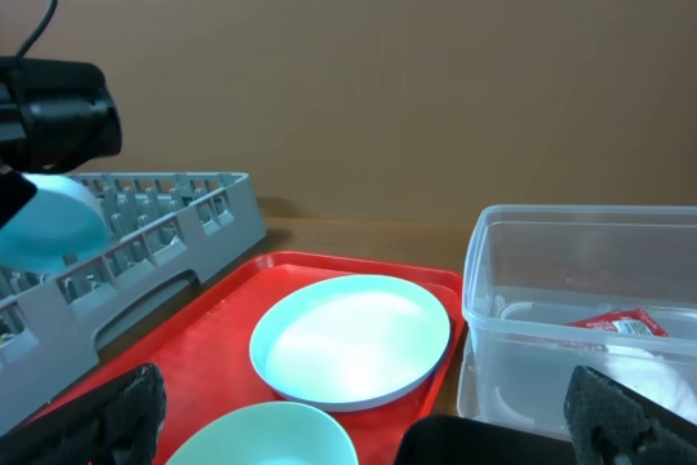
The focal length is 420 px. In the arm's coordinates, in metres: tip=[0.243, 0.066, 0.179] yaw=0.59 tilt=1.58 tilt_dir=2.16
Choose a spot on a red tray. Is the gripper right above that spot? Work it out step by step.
Red tray: at (195, 346)
Going straight down, the gripper lands: below the picture
Error right in the picture ≈ -0.196 m
Error up in the picture ≈ 0.261 m
Picture right, in the arm's axes = (cos(yaw), sin(yaw)) = (cos(0.59), sin(0.59)) = (0.831, 0.556)
Picture up, in the arm's axes = (-sin(yaw), cos(yaw)) = (-0.556, 0.831)
Move = error right * picture right + error up * picture up = -0.196 * (0.831, 0.556) + 0.261 * (-0.556, 0.831) = (-0.308, 0.108) m
Target = tip + move = (0.243, 0.066) + (-0.308, 0.108) = (-0.065, 0.174) m
Length of the move = sqrt((-0.308)^2 + 0.108^2) = 0.326 m
Lined up (within 0.02 m)? 0.326 >= 0.02, so no
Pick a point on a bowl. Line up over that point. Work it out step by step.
Bowl: at (272, 433)
Going straight down, the gripper lands: below the picture
Error right in the picture ≈ -0.080 m
Error up in the picture ≈ 0.125 m
Picture right, in the arm's axes = (cos(yaw), sin(yaw)) = (cos(0.59), sin(0.59)) = (0.831, 0.556)
Picture up, in the arm's axes = (-sin(yaw), cos(yaw)) = (-0.556, 0.831)
Move = error right * picture right + error up * picture up = -0.080 * (0.831, 0.556) + 0.125 * (-0.556, 0.831) = (-0.136, 0.059) m
Target = tip + move = (0.243, 0.066) + (-0.136, 0.059) = (0.107, 0.125) m
Length of the move = sqrt((-0.136)^2 + 0.059^2) = 0.148 m
Lined up before the move (within 0.02 m)? 0.148 >= 0.02, so no
